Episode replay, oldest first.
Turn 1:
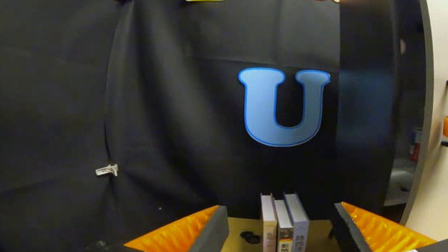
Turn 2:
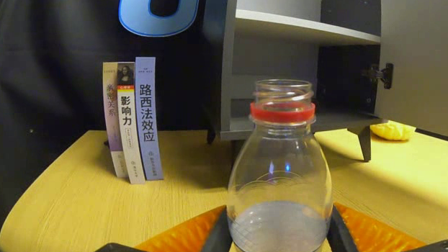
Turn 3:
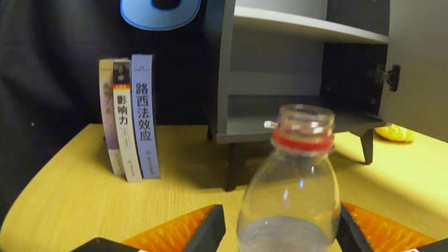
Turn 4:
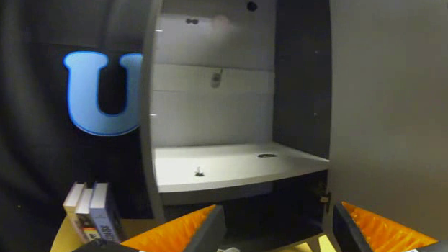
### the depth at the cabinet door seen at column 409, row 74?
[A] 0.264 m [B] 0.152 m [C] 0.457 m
A

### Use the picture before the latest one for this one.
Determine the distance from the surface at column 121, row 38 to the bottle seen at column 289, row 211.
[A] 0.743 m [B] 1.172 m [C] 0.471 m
A

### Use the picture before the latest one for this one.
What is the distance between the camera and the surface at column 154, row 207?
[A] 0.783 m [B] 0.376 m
B

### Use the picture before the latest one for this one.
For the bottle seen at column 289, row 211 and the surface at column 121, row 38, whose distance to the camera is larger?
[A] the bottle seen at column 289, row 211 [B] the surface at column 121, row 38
B

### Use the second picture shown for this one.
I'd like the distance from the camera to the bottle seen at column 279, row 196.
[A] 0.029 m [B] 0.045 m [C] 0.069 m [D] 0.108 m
D

